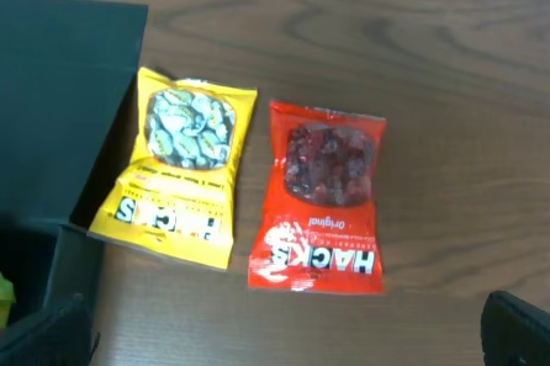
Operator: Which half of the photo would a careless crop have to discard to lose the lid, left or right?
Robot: left
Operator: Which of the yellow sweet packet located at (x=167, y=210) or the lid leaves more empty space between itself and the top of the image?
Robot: the yellow sweet packet
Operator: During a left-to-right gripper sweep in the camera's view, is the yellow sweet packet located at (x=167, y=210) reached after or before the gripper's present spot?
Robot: before
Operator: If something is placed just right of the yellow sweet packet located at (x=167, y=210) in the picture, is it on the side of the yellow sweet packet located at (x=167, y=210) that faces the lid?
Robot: no
